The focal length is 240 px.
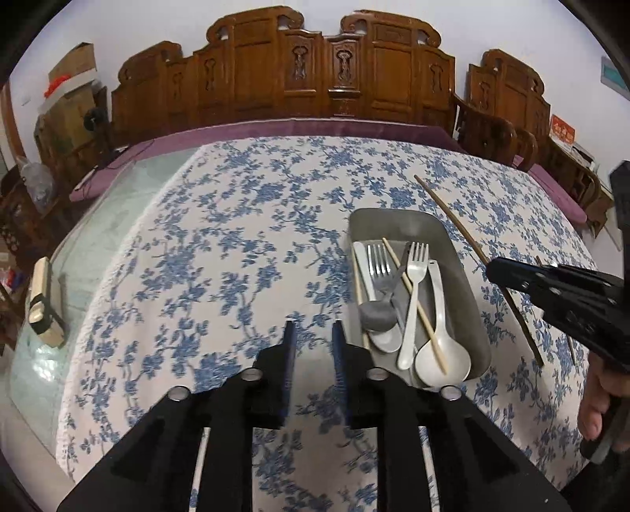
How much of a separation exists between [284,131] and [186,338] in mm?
922

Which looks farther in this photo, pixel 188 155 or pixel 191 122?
pixel 191 122

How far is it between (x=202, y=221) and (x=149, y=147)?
1.112 metres

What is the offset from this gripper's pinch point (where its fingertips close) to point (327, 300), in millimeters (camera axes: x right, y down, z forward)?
(14, 0, 133)

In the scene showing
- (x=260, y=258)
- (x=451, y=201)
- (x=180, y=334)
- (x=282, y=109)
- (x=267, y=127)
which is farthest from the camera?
(x=282, y=109)

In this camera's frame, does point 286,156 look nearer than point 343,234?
No

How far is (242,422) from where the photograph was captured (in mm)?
58

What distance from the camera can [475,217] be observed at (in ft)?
1.186

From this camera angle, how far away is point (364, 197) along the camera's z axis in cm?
38.6

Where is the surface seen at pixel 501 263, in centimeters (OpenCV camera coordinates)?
(14.0, -0.3, 14.2)

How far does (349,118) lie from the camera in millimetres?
1044

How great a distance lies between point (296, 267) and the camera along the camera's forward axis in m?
0.293

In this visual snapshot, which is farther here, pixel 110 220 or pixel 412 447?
pixel 110 220

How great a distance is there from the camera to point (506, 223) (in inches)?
14.13

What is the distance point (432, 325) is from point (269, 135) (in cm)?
93.6

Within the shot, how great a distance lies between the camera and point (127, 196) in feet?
1.435

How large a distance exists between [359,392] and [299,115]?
126.2cm

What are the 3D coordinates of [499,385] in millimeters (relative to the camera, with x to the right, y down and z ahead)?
(203, 130, 185)

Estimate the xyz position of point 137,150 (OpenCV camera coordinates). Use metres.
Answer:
(-1.004, -0.667, 0.976)

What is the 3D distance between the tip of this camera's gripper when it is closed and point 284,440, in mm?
125

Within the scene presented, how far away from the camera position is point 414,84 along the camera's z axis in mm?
886

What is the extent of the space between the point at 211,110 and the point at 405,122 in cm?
102.9

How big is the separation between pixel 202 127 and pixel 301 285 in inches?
50.55

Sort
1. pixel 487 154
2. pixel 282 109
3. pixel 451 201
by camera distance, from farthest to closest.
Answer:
1. pixel 282 109
2. pixel 487 154
3. pixel 451 201

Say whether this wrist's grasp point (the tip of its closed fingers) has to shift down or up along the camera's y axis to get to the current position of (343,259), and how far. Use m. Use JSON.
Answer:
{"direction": "up", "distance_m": 0.045}

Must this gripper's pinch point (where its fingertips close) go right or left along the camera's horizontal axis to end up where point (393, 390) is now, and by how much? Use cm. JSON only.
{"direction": "right", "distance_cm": 2.7}

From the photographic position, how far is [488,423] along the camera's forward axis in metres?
0.049
